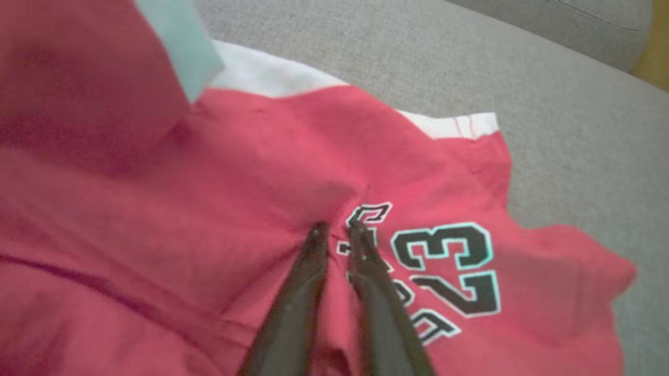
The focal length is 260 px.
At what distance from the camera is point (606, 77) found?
16.6cm

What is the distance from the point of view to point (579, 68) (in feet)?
0.54
